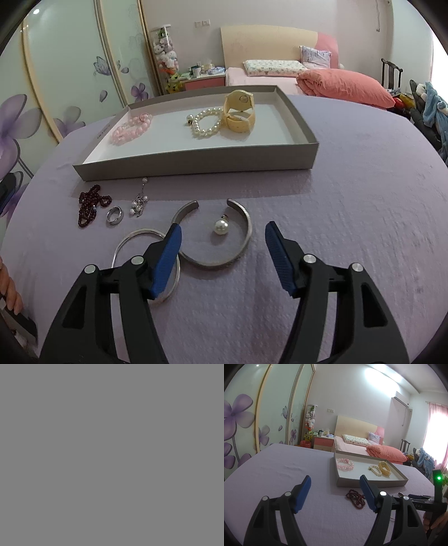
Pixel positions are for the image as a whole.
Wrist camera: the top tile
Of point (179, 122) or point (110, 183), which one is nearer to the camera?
point (110, 183)

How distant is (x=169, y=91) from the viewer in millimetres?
1812

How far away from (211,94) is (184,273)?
0.31 meters

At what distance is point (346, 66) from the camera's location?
59.79 inches

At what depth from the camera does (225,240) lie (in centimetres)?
13.4

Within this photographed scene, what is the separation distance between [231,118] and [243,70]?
5.842 feet

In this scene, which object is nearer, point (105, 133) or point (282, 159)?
point (282, 159)

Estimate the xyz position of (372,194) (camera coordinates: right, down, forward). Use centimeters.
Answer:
(16.7, 1.4, 14.1)

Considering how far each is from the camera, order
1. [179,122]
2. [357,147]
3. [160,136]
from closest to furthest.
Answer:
[357,147]
[160,136]
[179,122]

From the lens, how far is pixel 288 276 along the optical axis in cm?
6.8

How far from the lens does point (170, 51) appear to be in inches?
57.74

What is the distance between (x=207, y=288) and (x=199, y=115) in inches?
9.97

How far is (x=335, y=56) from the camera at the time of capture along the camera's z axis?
4.535 feet

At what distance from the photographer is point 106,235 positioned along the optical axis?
14.5cm

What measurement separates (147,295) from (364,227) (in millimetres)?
177

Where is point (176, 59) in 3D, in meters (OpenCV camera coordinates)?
(-0.565, -1.450, 1.619)

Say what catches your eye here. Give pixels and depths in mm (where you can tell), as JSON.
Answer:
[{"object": "tray", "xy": [196, 162], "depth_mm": 173}, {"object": "single pearl earring", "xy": [220, 227], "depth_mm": 135}, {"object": "silver band ring", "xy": [115, 215]}, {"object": "open silver cuff bangle", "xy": [221, 258]}, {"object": "dark red beads", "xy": [90, 204], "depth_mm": 167}, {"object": "thin silver hoop bangle", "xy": [134, 238]}]

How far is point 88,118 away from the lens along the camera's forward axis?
2.817ft
